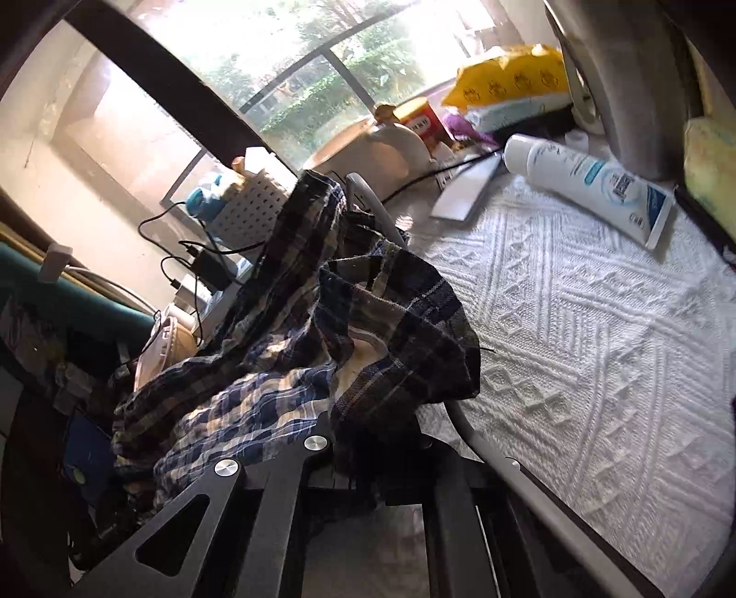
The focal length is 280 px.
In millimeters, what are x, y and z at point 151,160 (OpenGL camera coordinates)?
(-1520, 1090, -1326)

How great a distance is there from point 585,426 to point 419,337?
88mm

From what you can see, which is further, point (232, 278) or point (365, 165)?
point (232, 278)

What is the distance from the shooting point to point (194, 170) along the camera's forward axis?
1.517m

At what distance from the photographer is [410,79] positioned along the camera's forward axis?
4.509 ft

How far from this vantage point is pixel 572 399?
0.309 ft

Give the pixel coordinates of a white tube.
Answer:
[594,181]

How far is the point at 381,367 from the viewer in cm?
7.5

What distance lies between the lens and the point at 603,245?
113mm

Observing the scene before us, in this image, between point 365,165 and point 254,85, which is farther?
point 254,85

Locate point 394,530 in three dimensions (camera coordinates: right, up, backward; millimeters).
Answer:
(14, -105, -108)

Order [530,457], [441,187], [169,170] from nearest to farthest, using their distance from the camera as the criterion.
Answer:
[530,457]
[441,187]
[169,170]

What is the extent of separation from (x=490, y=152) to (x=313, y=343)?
0.215m

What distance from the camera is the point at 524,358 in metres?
0.119

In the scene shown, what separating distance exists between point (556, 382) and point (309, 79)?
1.966 meters

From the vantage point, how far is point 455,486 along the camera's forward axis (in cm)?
6.3

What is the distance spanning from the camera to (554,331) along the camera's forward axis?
0.379ft

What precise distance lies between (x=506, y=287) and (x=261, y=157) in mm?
274
